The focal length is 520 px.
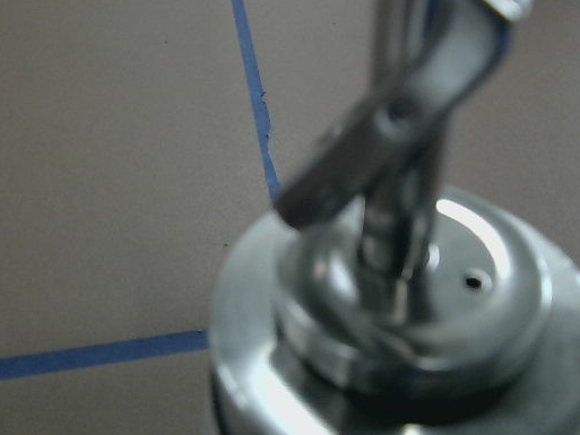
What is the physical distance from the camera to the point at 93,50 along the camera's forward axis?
1.250 ft

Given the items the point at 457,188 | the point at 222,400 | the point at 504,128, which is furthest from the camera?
the point at 504,128

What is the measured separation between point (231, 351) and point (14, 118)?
27.2 centimetres

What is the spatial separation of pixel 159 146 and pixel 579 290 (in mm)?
253

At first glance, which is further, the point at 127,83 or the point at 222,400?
the point at 127,83

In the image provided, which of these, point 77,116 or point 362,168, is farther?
point 77,116

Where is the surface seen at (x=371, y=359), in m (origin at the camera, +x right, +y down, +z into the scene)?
(0.018, 0.031, 0.114)

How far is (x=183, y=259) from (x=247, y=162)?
7.8cm

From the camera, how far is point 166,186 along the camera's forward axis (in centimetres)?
30.4

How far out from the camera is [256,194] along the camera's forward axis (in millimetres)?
304

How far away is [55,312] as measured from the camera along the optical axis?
250 mm

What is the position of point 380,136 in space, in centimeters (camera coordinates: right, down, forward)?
(1.8, -1.6, 10.1)

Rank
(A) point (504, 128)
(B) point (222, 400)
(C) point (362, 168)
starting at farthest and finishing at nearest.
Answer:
(A) point (504, 128), (B) point (222, 400), (C) point (362, 168)

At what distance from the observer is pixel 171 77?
0.37m

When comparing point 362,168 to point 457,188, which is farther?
point 457,188

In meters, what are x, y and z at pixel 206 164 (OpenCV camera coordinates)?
(-0.050, -0.032, 0.317)

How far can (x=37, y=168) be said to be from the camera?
0.31m

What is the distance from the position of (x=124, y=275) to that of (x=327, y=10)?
29.2 cm

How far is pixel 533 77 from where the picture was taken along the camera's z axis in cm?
39.9

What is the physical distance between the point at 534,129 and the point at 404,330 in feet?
0.97

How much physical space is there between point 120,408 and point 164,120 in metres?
0.18

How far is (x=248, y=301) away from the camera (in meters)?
0.14

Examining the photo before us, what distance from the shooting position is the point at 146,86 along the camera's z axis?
0.36 meters
